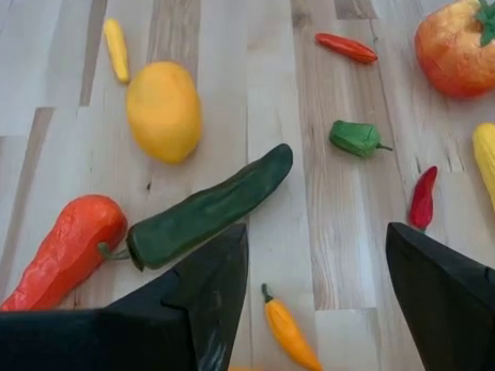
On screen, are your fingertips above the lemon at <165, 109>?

no

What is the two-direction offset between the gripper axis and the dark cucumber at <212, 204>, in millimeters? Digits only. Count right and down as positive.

-60, 41

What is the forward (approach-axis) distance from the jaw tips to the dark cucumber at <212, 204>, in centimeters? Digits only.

11.7

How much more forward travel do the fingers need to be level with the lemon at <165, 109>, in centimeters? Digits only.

14.2

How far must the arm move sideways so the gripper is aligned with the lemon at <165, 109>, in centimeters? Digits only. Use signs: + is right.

-9.3

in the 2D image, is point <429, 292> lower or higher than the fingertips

lower

